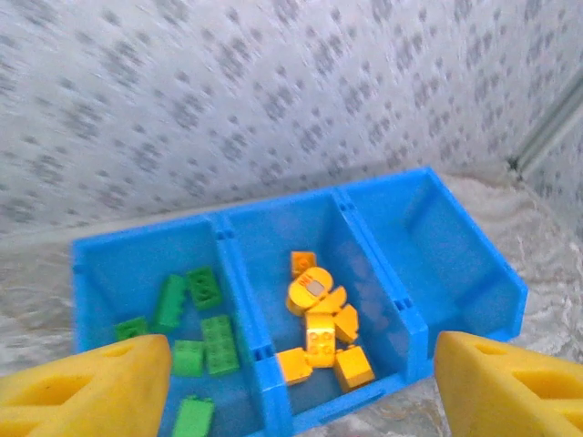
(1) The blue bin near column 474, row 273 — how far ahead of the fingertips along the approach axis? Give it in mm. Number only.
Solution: 317
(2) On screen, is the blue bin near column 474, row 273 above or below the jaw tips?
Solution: above
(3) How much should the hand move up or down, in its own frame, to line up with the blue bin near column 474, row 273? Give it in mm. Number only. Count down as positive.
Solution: 189
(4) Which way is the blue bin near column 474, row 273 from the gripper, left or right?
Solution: right
